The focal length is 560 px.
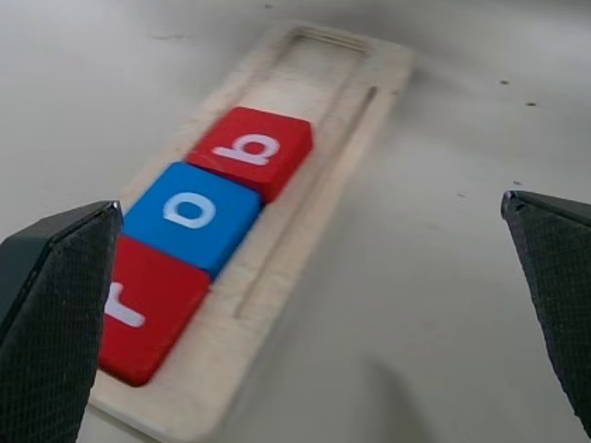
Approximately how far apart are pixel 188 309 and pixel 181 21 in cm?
15.1

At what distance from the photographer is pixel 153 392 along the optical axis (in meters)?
0.133

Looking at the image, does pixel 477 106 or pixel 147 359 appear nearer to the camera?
pixel 147 359

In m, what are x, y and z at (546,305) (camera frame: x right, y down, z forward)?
(0.041, 0.014, 0.093)

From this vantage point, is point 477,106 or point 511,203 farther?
point 477,106

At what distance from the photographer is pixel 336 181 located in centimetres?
18.2

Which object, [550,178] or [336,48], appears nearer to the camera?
[550,178]

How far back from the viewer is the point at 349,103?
0.207m

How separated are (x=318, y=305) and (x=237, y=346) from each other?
0.026 metres

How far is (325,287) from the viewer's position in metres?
0.159

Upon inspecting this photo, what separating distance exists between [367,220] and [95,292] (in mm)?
103

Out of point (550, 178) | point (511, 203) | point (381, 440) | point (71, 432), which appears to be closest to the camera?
point (71, 432)

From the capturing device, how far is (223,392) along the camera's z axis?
5.35 inches

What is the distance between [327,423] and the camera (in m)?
0.134

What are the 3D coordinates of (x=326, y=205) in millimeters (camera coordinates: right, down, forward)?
(10, -5, 176)

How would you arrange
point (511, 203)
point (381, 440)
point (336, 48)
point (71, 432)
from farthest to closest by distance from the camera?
point (336, 48) > point (381, 440) > point (511, 203) > point (71, 432)

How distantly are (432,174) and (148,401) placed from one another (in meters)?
0.115

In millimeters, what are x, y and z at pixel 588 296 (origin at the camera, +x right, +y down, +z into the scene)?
(41, 11, 80)

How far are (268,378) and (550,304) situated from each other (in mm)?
73

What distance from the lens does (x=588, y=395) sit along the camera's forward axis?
82mm

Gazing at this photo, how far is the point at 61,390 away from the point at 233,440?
0.215 feet

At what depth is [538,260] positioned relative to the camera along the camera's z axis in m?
0.095

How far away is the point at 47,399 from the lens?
70 mm
